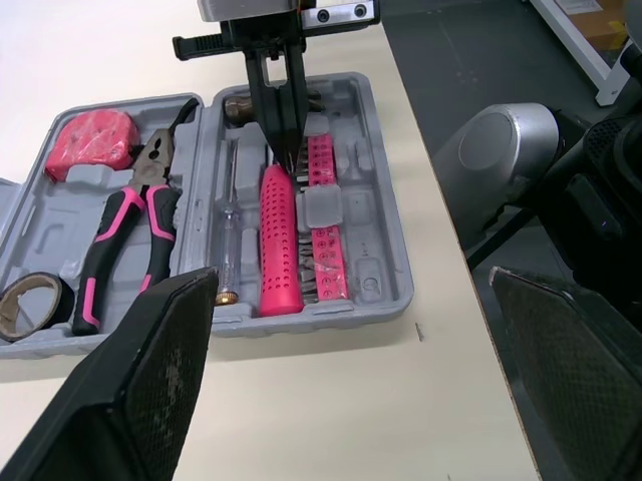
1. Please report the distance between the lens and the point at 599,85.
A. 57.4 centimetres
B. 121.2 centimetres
B.
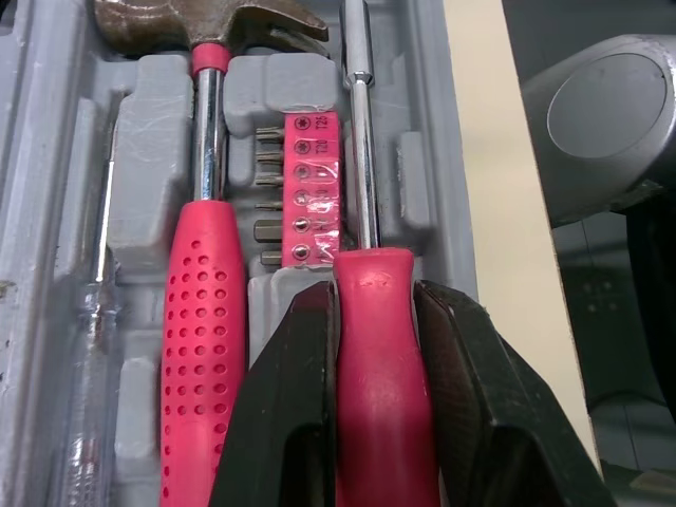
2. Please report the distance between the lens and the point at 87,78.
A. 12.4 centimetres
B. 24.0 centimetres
A.
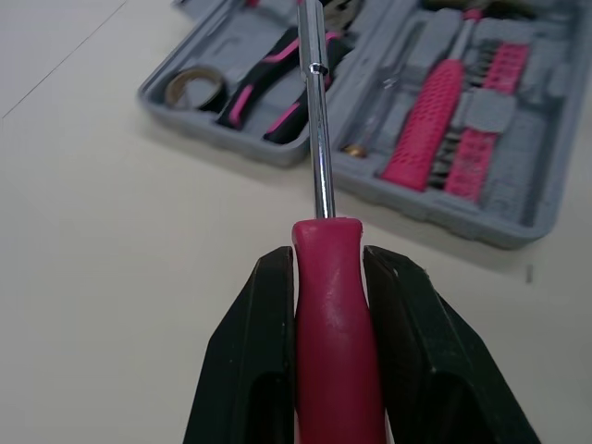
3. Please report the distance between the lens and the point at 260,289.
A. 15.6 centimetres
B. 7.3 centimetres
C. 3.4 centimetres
B.
